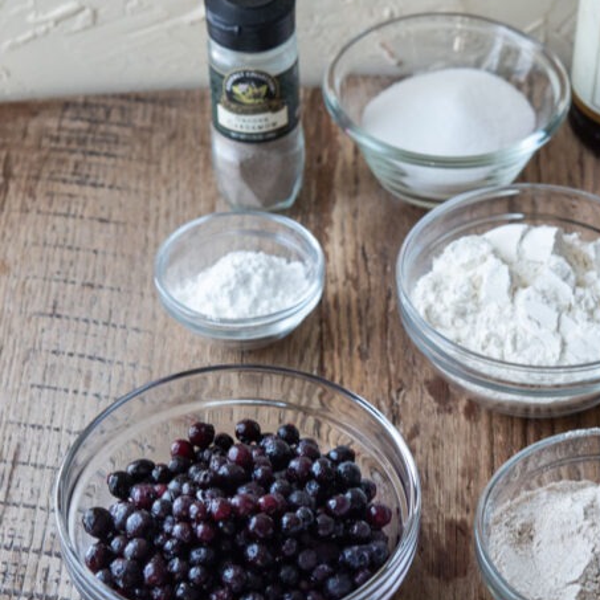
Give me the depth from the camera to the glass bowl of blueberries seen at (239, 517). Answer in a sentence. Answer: From the lens, the glass bowl of blueberries seen at (239, 517) is about 82.4 centimetres away.
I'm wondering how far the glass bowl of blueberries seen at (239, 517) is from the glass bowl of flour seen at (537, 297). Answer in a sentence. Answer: The distance of the glass bowl of flour seen at (537, 297) from the glass bowl of blueberries seen at (239, 517) is about 18.5 centimetres.
